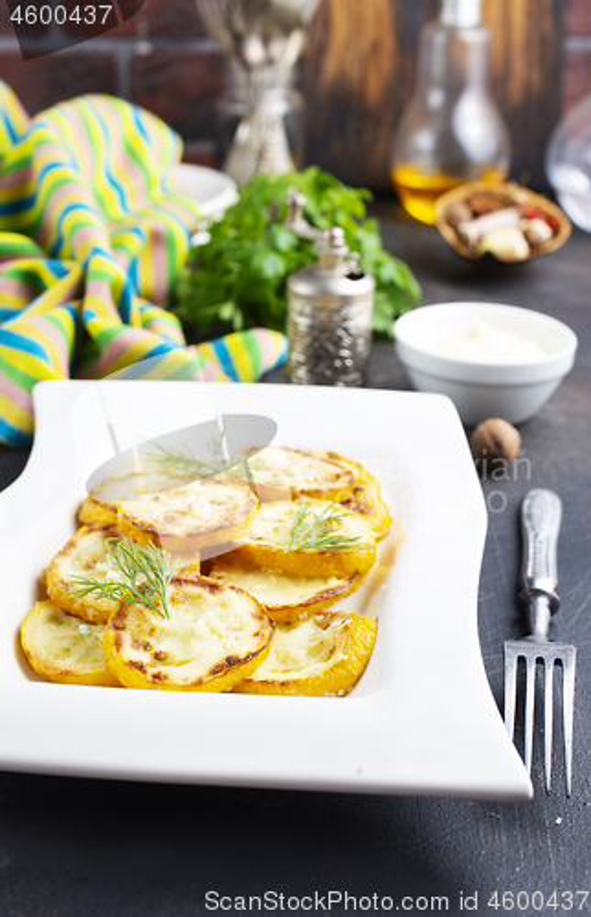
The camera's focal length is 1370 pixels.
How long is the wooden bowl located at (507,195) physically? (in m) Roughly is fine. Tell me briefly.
0.10 meters.

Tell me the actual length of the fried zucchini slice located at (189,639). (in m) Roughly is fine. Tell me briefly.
It comes to about 0.07 meters.

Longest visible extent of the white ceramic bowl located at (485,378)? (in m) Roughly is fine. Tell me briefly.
Looks like 0.10 meters.

